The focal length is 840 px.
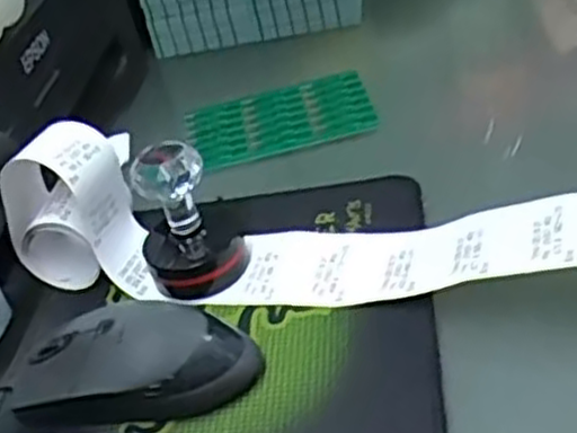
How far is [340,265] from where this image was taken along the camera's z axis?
0.431m

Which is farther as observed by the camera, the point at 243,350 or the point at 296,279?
the point at 296,279

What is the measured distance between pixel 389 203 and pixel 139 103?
11.57 inches

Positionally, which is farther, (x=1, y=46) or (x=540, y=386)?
(x=1, y=46)

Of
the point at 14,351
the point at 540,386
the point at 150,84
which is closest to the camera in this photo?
the point at 540,386

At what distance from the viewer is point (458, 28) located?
0.719 meters

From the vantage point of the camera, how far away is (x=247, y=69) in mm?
715

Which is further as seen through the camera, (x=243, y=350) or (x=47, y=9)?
(x=47, y=9)

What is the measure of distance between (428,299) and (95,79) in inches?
12.74

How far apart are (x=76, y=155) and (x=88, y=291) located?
76 mm

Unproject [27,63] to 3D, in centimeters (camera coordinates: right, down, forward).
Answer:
(-15.3, -9.0, 48.9)

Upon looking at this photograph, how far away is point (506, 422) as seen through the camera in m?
0.329

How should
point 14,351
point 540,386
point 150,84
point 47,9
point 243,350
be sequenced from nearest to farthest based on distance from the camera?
1. point 540,386
2. point 243,350
3. point 14,351
4. point 47,9
5. point 150,84

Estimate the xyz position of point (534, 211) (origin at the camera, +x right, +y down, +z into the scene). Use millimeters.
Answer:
(117, -2, 400)

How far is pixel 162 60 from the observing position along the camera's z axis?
0.715 meters

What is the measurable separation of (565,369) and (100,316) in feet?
0.674

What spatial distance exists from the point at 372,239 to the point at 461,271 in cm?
6.6

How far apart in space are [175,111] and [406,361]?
1.385 feet

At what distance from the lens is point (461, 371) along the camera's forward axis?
14.04 inches

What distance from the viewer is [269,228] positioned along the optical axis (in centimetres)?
46.7

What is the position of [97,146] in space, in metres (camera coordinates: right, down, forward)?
(-0.105, -0.039, 0.458)

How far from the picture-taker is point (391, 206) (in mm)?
462

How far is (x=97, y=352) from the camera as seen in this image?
0.363 metres
